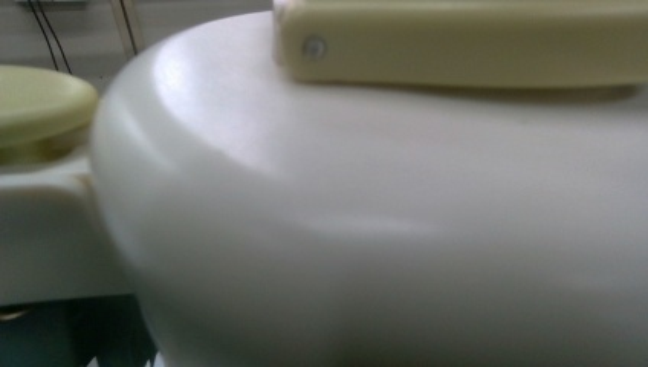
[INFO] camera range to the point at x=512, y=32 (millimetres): 54
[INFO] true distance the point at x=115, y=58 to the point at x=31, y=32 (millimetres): 217
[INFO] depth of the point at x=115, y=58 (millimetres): 1131
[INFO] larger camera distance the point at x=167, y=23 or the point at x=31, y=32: point at x=167, y=23
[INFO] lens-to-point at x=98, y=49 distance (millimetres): 1089
